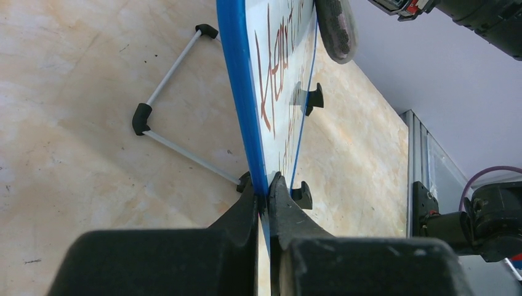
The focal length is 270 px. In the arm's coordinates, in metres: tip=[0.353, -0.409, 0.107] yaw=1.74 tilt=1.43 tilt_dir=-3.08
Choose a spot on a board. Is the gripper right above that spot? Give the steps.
Board: at (267, 27)
Spot straight below the gripper: (199, 218)
Gap right in the image ≈ -0.044 m, after correcting for the viewing angle (in raw pixels, the point is right of the landing spot)
Gap up in the image ≈ 0.028 m
Image right, in the arm's axes = (cos(yaw), sin(yaw)) = (cos(1.74), sin(1.74)) = (-0.168, 0.986)
Image up, in the arm's axes = (-sin(yaw), cos(yaw)) = (-0.986, -0.168)
Move = gap right * image right + gap up * image up = -0.044 * (-0.168, 0.986) + 0.028 * (-0.986, -0.168) = (-0.020, -0.048) m
Goal = tip + move = (0.353, -0.409) + (-0.020, -0.048) = (0.333, -0.457) m
Length of the move = sqrt((-0.020)^2 + (-0.048)^2) = 0.052 m
Lined up (within 0.02 m)? 0.052 >= 0.02, so no
